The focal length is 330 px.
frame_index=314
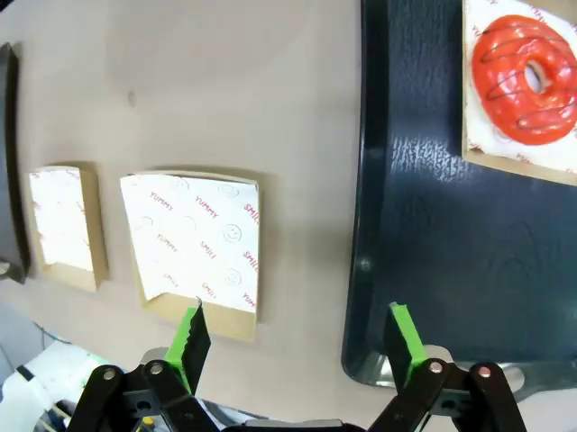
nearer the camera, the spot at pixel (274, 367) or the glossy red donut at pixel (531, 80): the glossy red donut at pixel (531, 80)
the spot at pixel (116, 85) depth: 28.1 cm
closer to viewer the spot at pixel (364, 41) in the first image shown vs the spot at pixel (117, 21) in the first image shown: the spot at pixel (364, 41) in the first image shown
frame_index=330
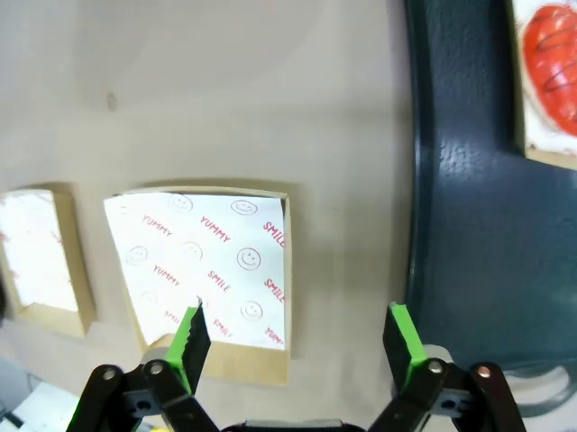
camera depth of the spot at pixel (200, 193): 21.7 cm
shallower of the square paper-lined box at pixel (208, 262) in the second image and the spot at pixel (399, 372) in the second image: the spot at pixel (399, 372) in the second image
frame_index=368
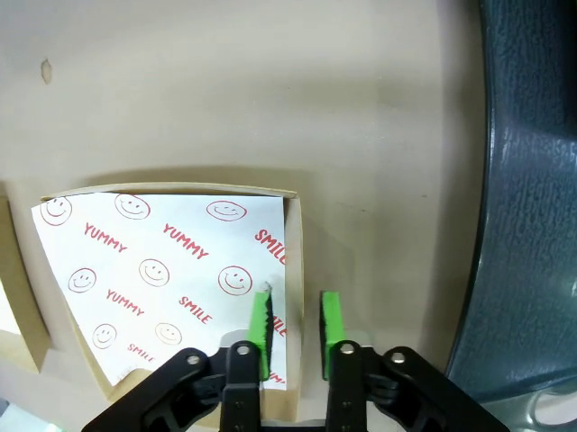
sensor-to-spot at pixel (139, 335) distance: 18.2 cm
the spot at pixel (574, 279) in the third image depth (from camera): 14.2 cm
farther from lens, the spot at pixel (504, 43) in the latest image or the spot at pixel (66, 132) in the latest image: the spot at pixel (66, 132) in the latest image
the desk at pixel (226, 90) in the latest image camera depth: 13.6 cm
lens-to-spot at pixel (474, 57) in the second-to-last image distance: 17.3 cm
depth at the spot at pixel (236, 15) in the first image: 23.5 cm
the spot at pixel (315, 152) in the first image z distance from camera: 25.0 cm
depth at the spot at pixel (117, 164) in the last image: 15.1 cm
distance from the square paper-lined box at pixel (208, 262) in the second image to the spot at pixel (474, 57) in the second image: 23.9 cm
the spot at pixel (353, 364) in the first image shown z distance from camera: 26.0 cm
